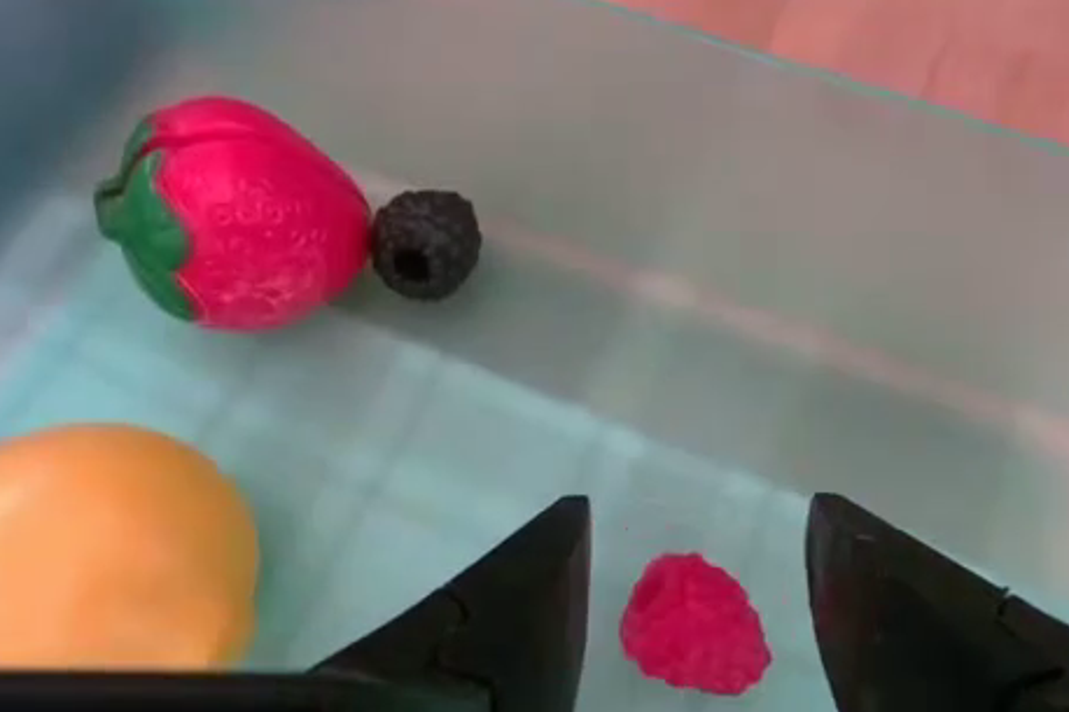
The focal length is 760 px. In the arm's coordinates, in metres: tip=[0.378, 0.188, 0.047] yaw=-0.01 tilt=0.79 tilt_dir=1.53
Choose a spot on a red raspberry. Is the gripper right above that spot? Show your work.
Red raspberry: at (696, 624)
Where the gripper would land: (686, 573)
Offset right in the image ≈ 0.002 m
Offset up in the image ≈ -0.009 m
Image right, in the arm's axes = (cos(yaw), sin(yaw)) = (cos(-0.01), sin(-0.01)) = (1.000, -0.010)
Image up, in the arm's axes = (-sin(yaw), cos(yaw)) = (0.010, 1.000)
Move = offset right × image right + offset up × image up = 0.002 × (1.000, -0.010) + (-0.009) × (0.010, 1.000) = (0.002, -0.009) m
Target = tip + move = (0.378, 0.188) + (0.002, -0.009) = (0.380, 0.179) m
Distance to move = √(0.002² + (-0.009)²) = 0.009 m
Lined up (within 0.02 m)? 0.009 < 0.02, so yes
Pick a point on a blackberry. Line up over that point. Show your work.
Blackberry: at (423, 241)
Where the gripper would land: (686, 573)
Offset right in the image ≈ -0.054 m
Offset up in the image ≈ 0.067 m
Image right, in the arm's axes = (cos(yaw), sin(yaw)) = (cos(-0.01), sin(-0.01)) = (1.000, -0.010)
Image up, in the arm's axes = (-sin(yaw), cos(yaw)) = (0.010, 1.000)
Move = offset right × image right + offset up × image up = -0.054 × (1.000, -0.010) + 0.067 × (0.010, 1.000) = (-0.053, 0.068) m
Target = tip + move = (0.378, 0.188) + (-0.053, 0.068) = (0.325, 0.256) m
Distance to move = √((-0.053)² + 0.068²) = 0.086 m
Lined up already (within 0.02 m)? 0.086 ≥ 0.02, so no
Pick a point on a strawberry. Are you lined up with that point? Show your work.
Strawberry: at (234, 213)
Where the gripper would land: (686, 573)
Offset right in the image ≈ -0.083 m
Offset up in the image ≈ 0.059 m
Image right, in the arm's axes = (cos(yaw), sin(yaw)) = (cos(-0.01), sin(-0.01)) = (1.000, -0.010)
Image up, in the arm's axes = (-sin(yaw), cos(yaw)) = (0.010, 1.000)
Move = offset right × image right + offset up × image up = -0.083 × (1.000, -0.010) + 0.059 × (0.010, 1.000) = (-0.082, 0.060) m
Target = tip + move = (0.378, 0.188) + (-0.082, 0.060) = (0.296, 0.248) m
Distance to move = √((-0.082)² + 0.060²) = 0.102 m
Lined up (within 0.02 m)? 0.102 ≥ 0.02, so no
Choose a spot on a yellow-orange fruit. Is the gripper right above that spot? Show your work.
Yellow-orange fruit: at (87, 549)
Where the gripper would land: (686, 573)
Offset right in the image ≈ -0.090 m
Offset up in the image ≈ -0.003 m
Image right, in the arm's axes = (cos(yaw), sin(yaw)) = (cos(-0.01), sin(-0.01)) = (1.000, -0.010)
Image up, in the arm's axes = (-sin(yaw), cos(yaw)) = (0.010, 1.000)
Move = offset right × image right + offset up × image up = -0.090 × (1.000, -0.010) + (-0.003) × (0.010, 1.000) = (-0.090, -0.002) m
Target = tip + move = (0.378, 0.188) + (-0.090, -0.002) = (0.288, 0.186) m
Distance to move = √((-0.090)² + (-0.002)²) = 0.090 m
Lined up (within 0.02 m)? 0.090 ≥ 0.02, so no
